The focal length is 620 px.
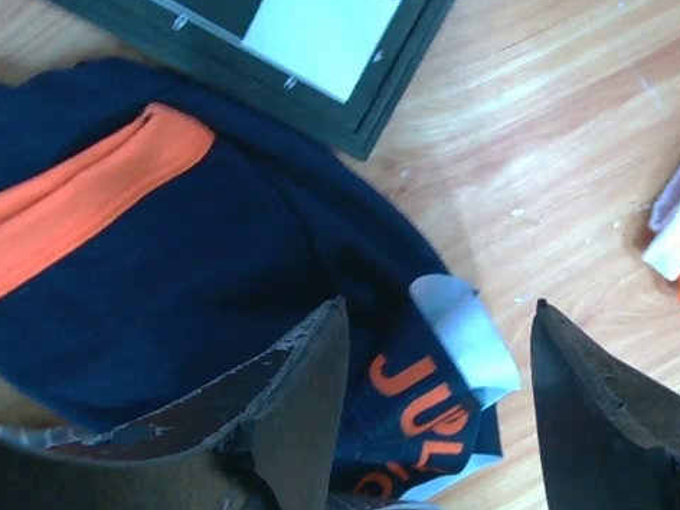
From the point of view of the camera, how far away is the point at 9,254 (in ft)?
0.66

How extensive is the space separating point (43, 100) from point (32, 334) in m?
0.07

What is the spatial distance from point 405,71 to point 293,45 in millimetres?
36

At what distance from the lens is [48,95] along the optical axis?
0.19 meters

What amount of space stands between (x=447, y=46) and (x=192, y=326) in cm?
13.0

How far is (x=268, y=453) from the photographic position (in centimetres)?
8.0

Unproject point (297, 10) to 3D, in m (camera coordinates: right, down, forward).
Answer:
(-0.012, -0.075, 0.193)

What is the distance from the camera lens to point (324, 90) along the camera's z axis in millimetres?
203

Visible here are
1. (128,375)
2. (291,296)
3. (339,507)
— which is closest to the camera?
(128,375)

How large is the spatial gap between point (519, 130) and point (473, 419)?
115mm

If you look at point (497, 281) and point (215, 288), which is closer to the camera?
point (215, 288)

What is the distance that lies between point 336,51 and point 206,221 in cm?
6.7

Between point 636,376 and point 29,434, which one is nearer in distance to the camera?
point 636,376

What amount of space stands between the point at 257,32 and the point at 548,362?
13.5 centimetres

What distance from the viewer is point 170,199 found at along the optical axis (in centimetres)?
20.3

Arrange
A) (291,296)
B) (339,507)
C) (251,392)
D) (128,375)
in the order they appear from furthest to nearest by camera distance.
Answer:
(339,507) → (291,296) → (128,375) → (251,392)

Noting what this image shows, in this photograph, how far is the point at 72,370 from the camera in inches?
7.77

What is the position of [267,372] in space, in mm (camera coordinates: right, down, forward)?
(-11, 18, 101)

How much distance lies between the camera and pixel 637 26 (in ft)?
0.74

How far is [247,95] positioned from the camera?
199 mm

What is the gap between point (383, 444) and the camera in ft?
0.74

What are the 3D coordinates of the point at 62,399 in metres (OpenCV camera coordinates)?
(-0.079, 0.042, 0.196)

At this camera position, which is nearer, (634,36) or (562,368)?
(562,368)
